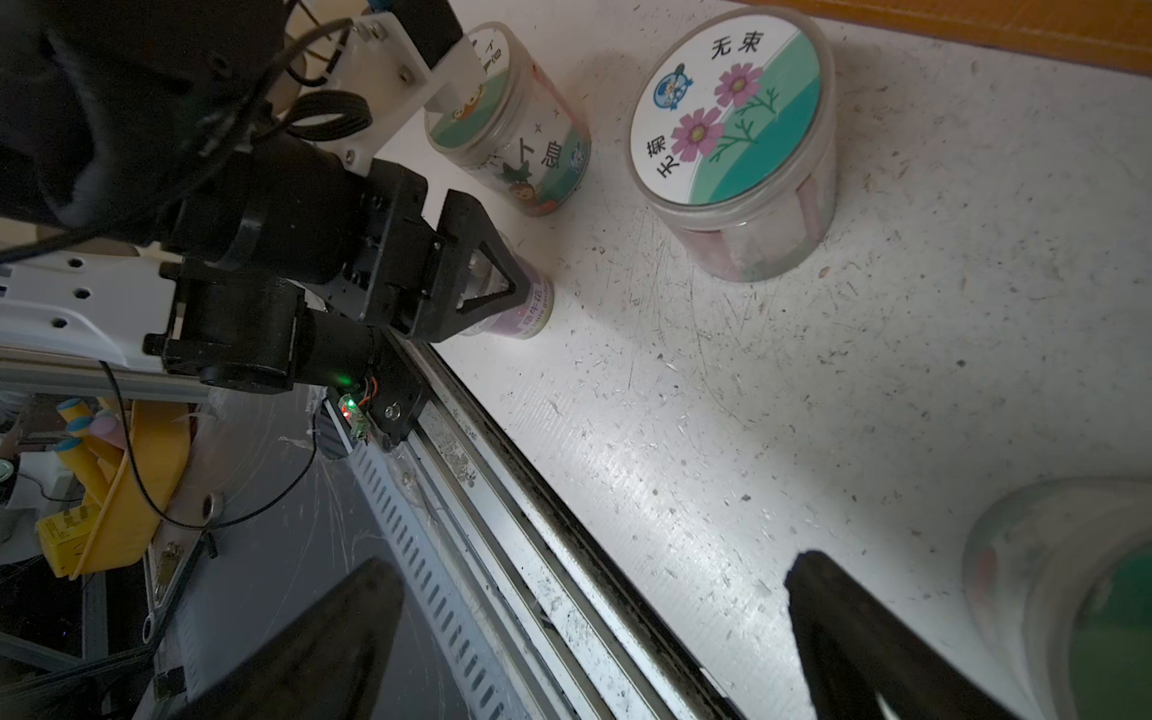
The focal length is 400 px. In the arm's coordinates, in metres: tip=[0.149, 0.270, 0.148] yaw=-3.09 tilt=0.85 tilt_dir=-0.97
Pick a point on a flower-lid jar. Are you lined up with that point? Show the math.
Flower-lid jar: at (735, 144)
Going straight down, the gripper lands at: (724, 513)
Offset right in the image ≈ 0.034 m
Offset up in the image ≈ 0.136 m
Image right, in the arm's axes = (cos(yaw), sin(yaw)) = (cos(-3.09), sin(-3.09)) = (-0.999, -0.052)
Image up, in the arm's axes = (-sin(yaw), cos(yaw)) = (0.052, -0.999)
Move = offset right * image right + offset up * image up = 0.034 * (-0.999, -0.052) + 0.136 * (0.052, -0.999) = (-0.027, -0.138) m
Target = tip + move = (0.149, 0.270) + (-0.027, -0.138) = (0.122, 0.132) m
Distance to move = sqrt((-0.027)^2 + (-0.138)^2) = 0.141 m
Lined up (within 0.02 m)? 0.141 >= 0.02, so no
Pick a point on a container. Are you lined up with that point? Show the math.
Container: at (525, 306)
Going straight down, the gripper lands at: (724, 513)
Offset right in the image ≈ -0.113 m
Offset up in the image ≈ 0.119 m
Image right, in the arm's axes = (cos(yaw), sin(yaw)) = (cos(-3.09), sin(-3.09)) = (-0.999, -0.052)
Image up, in the arm's axes = (-sin(yaw), cos(yaw)) = (0.052, -0.999)
Move = offset right * image right + offset up * image up = -0.113 * (-0.999, -0.052) + 0.119 * (0.052, -0.999) = (0.119, -0.113) m
Target = tip + move = (0.149, 0.270) + (0.119, -0.113) = (0.268, 0.157) m
Distance to move = sqrt(0.119^2 + (-0.113)^2) = 0.164 m
Lined up (within 0.02 m)? 0.164 >= 0.02, so no
